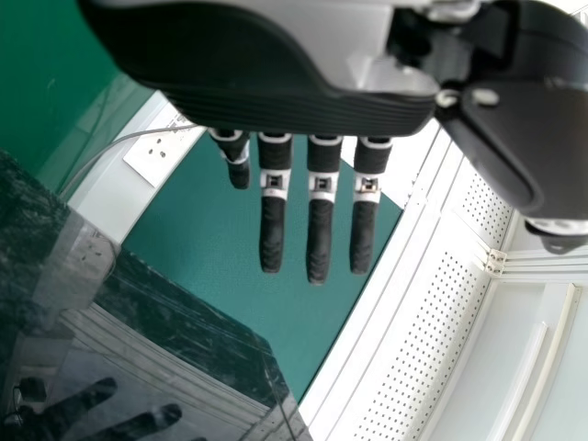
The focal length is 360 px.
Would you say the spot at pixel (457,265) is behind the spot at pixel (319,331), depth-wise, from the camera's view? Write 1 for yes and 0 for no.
1
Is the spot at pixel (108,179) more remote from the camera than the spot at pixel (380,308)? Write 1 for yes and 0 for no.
0
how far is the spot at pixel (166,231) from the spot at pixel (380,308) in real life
~18.1 inches.
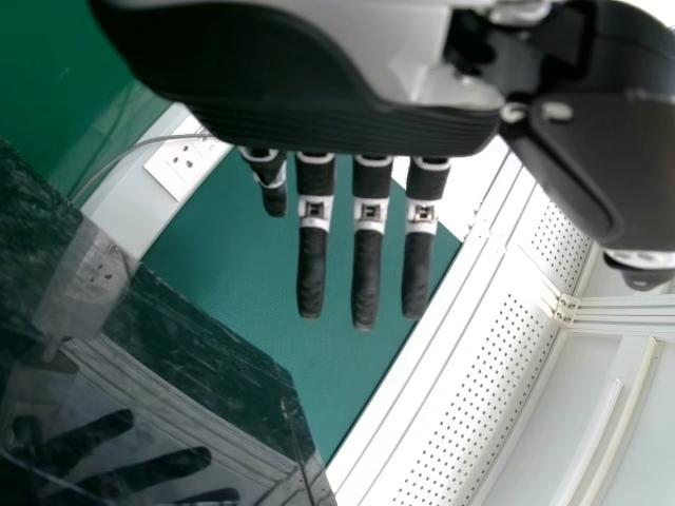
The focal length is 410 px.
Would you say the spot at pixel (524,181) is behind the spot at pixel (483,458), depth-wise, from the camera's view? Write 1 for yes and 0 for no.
1
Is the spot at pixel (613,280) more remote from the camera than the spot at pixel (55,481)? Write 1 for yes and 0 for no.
1
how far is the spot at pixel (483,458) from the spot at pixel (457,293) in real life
~13.6 inches.
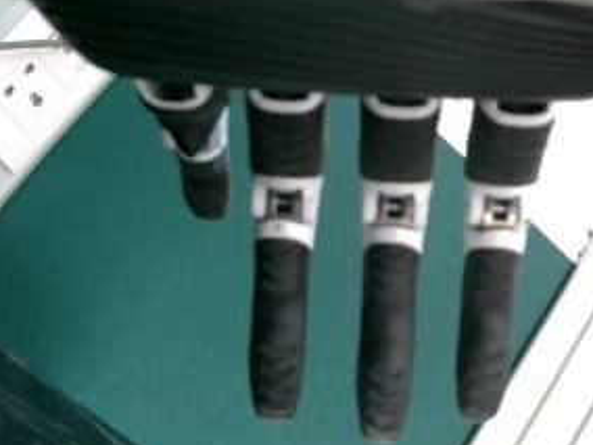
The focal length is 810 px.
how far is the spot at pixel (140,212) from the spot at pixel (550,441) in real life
~17.0 inches.
